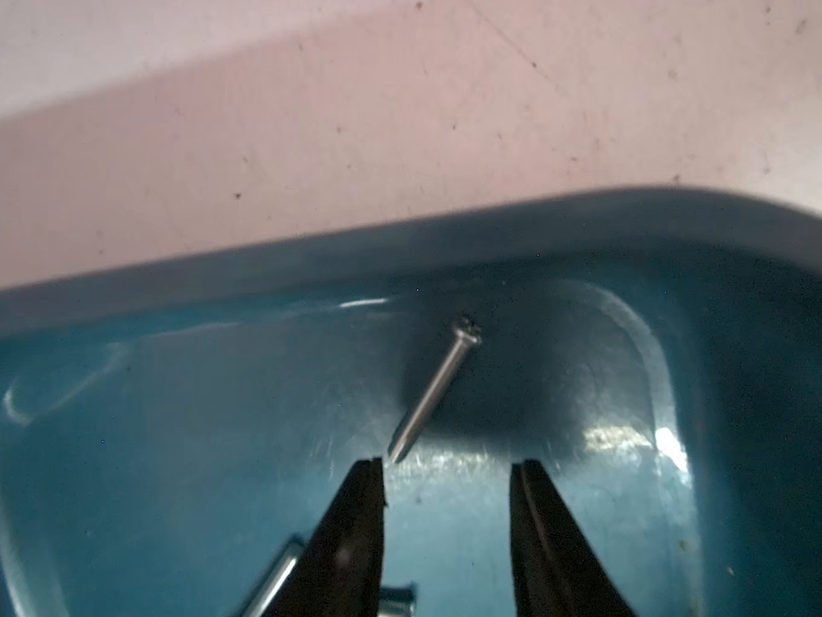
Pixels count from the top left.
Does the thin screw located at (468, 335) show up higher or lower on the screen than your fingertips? higher
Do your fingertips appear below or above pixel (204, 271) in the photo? below
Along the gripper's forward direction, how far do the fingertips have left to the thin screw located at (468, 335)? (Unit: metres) 0.029
